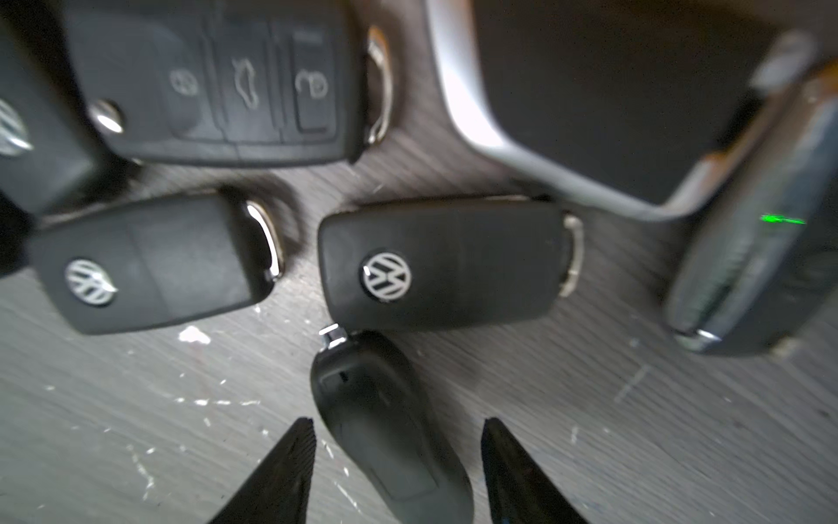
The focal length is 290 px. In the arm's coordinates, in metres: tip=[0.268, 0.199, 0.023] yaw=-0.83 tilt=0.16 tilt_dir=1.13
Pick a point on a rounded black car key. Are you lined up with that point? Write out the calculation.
Rounded black car key: at (385, 435)
Where the gripper would land: (409, 430)
Offset right in the picture ~ -0.007 m
Offset up in the picture ~ 0.005 m
Picture right, in the arm's axes = (cos(yaw), sin(yaw)) = (cos(-0.83), sin(-0.83)) = (0.675, -0.738)
Picture up, in the arm's axes = (-sin(yaw), cos(yaw)) = (0.738, 0.675)
Move = offset right * picture right + offset up * picture up = -0.007 * (0.675, -0.738) + 0.005 * (0.738, 0.675) = (-0.001, 0.009) m
Goal = tip + move = (0.268, 0.199) + (-0.001, 0.009) = (0.267, 0.208) m
Distance to move = sqrt((-0.001)**2 + 0.009**2) = 0.009 m
Lined up (within 0.02 m)? 0.009 < 0.02, so yes
